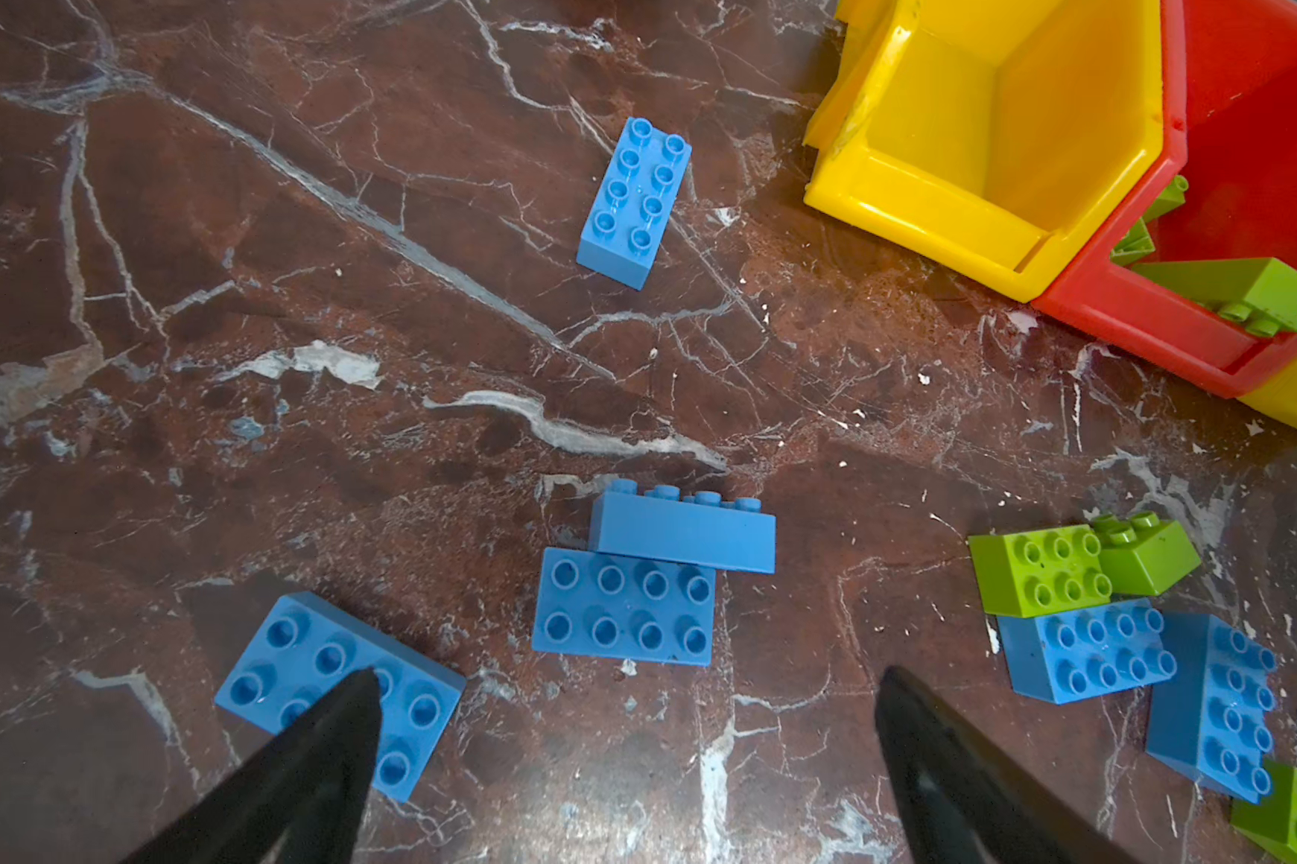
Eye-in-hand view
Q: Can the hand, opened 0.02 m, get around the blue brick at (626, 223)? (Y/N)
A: N.
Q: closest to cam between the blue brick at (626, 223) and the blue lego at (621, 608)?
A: The blue lego.
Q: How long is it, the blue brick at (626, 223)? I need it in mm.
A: 67 mm.
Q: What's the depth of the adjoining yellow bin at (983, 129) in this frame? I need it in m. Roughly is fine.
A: 0.29 m.
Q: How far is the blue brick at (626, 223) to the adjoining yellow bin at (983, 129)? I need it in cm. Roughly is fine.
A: 24 cm.
